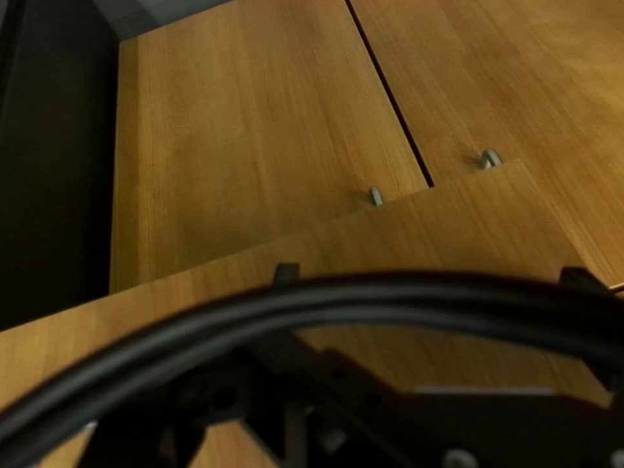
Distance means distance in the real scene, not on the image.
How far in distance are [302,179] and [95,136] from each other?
0.30 meters

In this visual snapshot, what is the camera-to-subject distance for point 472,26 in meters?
0.55

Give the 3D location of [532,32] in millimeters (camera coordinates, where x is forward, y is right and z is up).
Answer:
(515, 245, 224)

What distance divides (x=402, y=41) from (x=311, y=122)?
151 mm

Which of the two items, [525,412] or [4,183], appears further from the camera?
[4,183]

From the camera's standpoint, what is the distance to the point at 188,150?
1.948ft

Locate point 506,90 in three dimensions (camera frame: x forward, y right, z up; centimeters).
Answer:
(48.0, 20.1, 14.9)

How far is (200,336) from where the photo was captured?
9.6cm

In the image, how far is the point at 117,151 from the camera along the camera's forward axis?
63.1 centimetres

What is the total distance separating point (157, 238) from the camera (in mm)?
531

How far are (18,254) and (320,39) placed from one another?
0.43 metres

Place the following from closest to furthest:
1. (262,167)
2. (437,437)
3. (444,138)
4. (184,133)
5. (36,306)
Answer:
(437,437), (36,306), (444,138), (262,167), (184,133)

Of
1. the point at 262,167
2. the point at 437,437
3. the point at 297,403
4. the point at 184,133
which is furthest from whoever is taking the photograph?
the point at 184,133

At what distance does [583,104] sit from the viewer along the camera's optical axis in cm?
44.5

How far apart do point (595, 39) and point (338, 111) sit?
0.28m

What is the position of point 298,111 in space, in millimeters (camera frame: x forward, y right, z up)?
(573, -16, 147)

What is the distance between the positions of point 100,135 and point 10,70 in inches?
5.80

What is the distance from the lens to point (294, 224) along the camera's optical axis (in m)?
0.49

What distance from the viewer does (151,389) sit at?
9.5 centimetres

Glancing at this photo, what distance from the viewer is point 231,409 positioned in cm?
11.5

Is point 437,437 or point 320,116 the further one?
point 320,116

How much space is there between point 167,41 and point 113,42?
123mm

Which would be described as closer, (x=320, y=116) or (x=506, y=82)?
(x=506, y=82)
